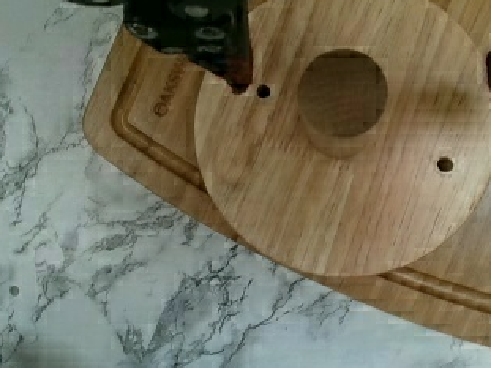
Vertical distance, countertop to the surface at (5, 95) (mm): 0
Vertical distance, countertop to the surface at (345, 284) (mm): 18
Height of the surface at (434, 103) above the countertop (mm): 43
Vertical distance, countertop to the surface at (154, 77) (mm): 18
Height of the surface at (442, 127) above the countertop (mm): 43
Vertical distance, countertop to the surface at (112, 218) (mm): 0
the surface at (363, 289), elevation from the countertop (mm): 17
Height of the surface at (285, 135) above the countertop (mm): 43
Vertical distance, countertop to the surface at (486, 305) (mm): 15
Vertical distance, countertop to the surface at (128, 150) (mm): 19
